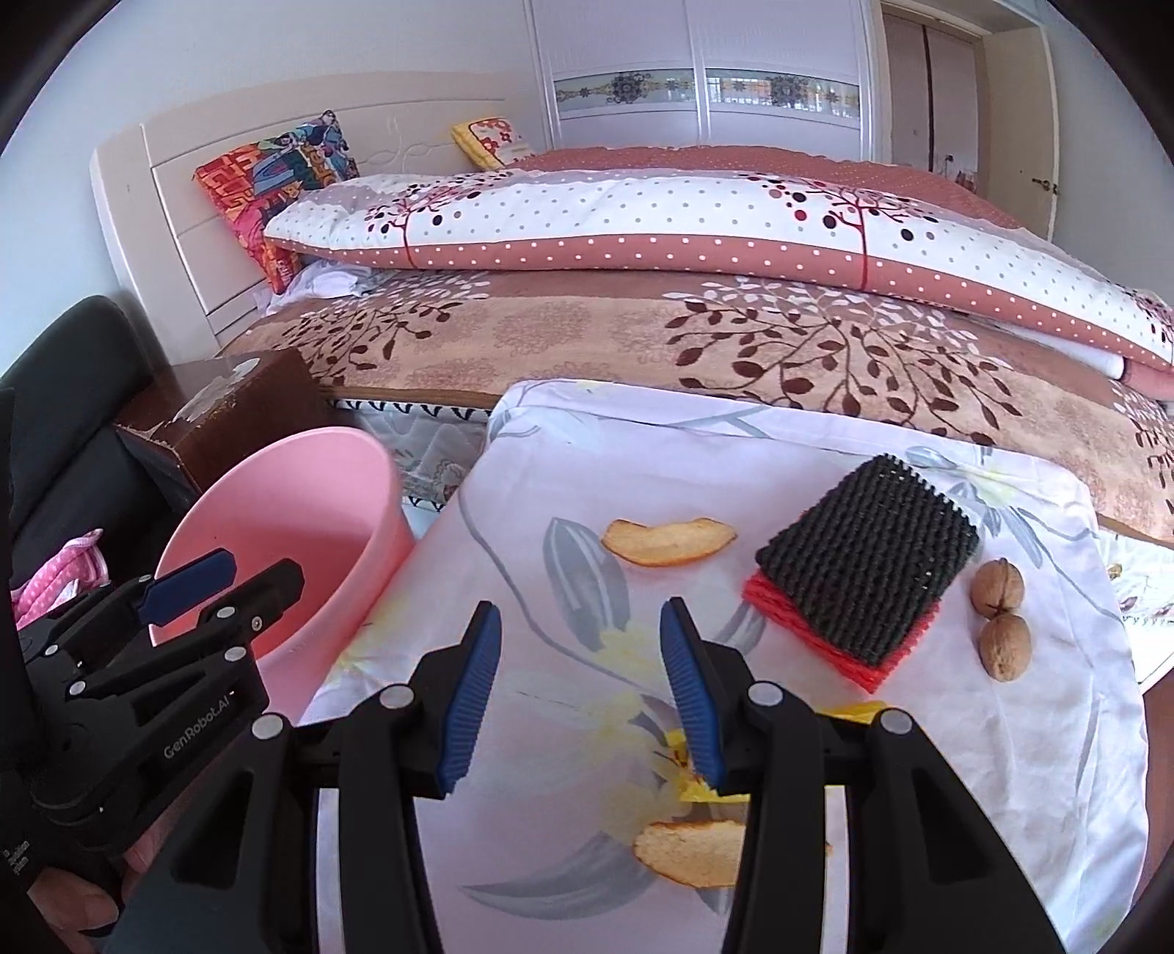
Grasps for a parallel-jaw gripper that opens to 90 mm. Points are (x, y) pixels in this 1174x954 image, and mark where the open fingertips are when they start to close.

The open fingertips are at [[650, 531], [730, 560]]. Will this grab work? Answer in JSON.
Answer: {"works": false, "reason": "finger_hits_object"}

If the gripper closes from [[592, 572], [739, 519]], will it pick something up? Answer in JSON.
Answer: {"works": true}

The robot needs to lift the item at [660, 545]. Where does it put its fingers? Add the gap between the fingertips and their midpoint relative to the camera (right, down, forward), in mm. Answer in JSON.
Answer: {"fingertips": [[664, 514], [677, 583]], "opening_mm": 45, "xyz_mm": [46, 25, 233]}

